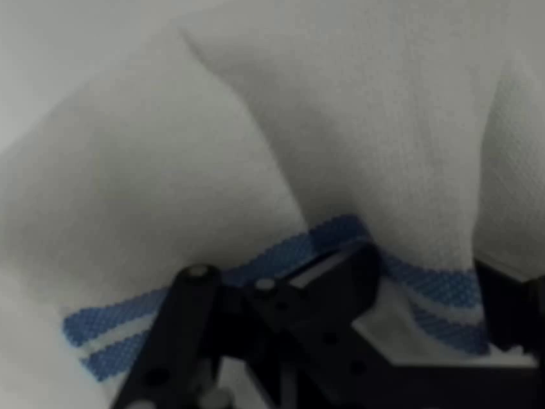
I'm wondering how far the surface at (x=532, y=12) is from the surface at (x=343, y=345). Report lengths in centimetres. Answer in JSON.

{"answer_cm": 11}

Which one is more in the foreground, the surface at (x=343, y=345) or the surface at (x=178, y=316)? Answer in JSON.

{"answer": "surface at (x=343, y=345)"}

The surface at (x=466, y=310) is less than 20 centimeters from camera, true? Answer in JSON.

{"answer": true}

